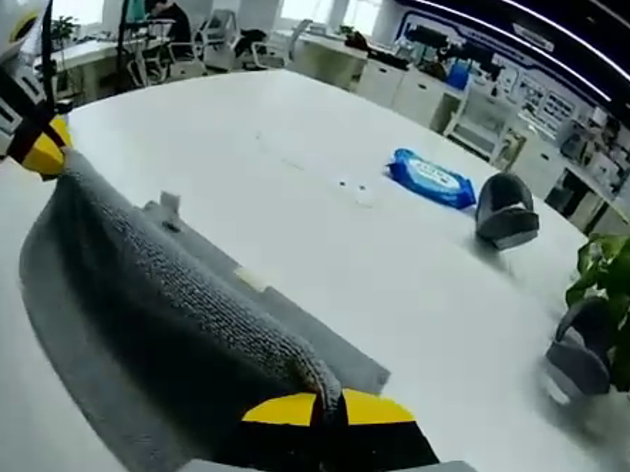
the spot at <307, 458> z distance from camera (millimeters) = 61
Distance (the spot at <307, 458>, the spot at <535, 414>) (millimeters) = 334
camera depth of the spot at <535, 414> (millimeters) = 226
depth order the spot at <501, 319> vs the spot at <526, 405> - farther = spot at <501, 319>
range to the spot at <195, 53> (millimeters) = 2854
